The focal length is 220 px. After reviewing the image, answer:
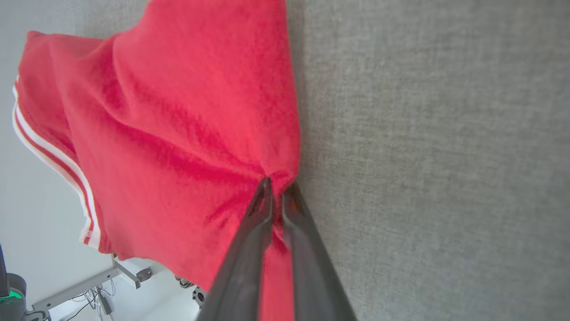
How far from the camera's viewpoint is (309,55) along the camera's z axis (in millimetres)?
76

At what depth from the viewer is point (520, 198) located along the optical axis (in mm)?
55

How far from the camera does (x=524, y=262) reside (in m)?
0.058

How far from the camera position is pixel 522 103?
0.168ft
